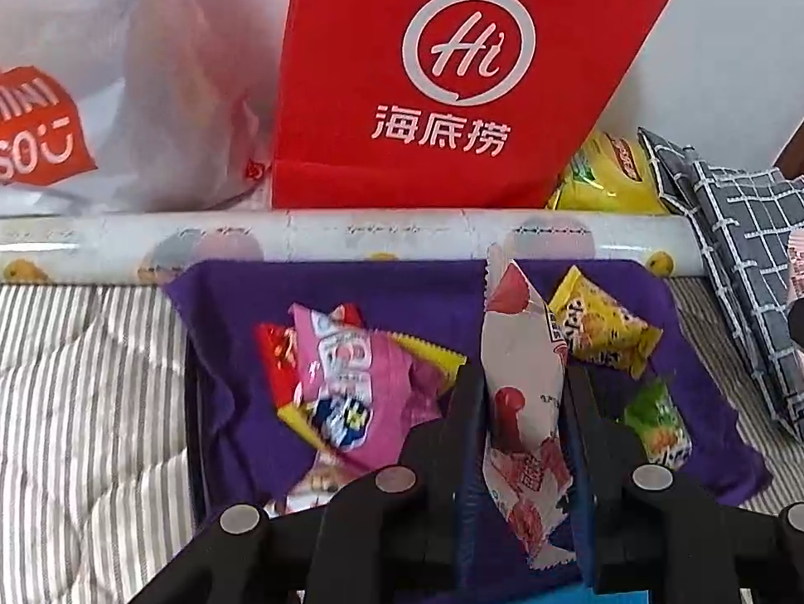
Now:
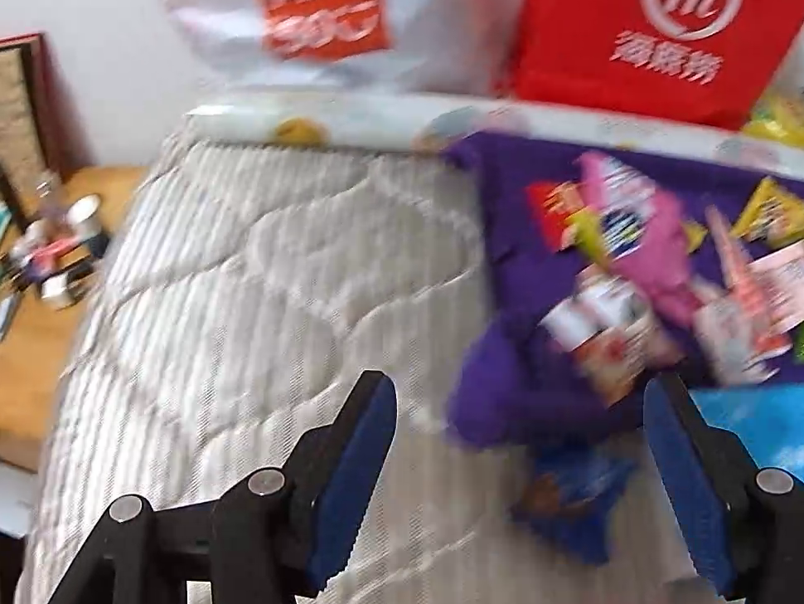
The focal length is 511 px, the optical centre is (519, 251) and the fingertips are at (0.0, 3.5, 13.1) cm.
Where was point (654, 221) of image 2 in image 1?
[380, 400]
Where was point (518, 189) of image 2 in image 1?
[244, 333]
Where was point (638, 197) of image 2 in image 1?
[358, 367]
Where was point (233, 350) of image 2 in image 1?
out of view
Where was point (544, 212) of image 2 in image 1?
[274, 361]
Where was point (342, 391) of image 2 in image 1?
[83, 592]
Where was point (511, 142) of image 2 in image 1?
[237, 272]
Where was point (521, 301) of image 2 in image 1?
[239, 490]
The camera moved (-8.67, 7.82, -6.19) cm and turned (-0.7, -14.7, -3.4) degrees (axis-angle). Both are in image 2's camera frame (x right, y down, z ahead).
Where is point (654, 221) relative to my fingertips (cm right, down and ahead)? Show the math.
In image 1: (380, 400)
Lens distortion: small
Corrected for the turn = (380, 400) rotated by (0.7, 14.7, 3.4) degrees = (507, 384)
Parallax in y = 384 − 221 = 163 px
Pixels from centre = 384 − 251 = 133 px
Depth = (focal length × move down − pixels from centre × move ahead) ÷ parallax = (511 × 7.82 − 133 × (-6.19)) ÷ 163 = (3996.02 − (-823.27)) ÷ 163 = 4819.29 ÷ 163 = 29.6 cm
Right of the camera ≈ 8.0 cm
Down from the camera ≈ -1.7 cm
Offset = (right, down, depth) − fingertips = (8.0, -1.7, 29.6) − (0.0, 3.5, 13.1) = (8.0, -5.2, 16.5) cm
Would closing now pinch that exact spot? no
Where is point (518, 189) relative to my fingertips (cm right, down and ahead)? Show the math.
In image 1: (244, 333)
Lens distortion: too large to triangulate
Depth by eye ≈ 35.5 cm
Right of the camera = (x − centre x) × depth ÷ focal length = (518 − 519) × 35.5 ÷ 511 = -0.1 cm
Down from the camera = (y − centre y) × depth ÷ focal length = (189 − 251) × 35.5 ÷ 511 = -4.3 cm
Offset = (right, down, depth) − fingertips = (-0.1, -4.3, 35.5) − (0.0, 3.5, 13.1) = (-0.1, -7.8, 22.4) cm
Would closing now pinch that exact spot? no
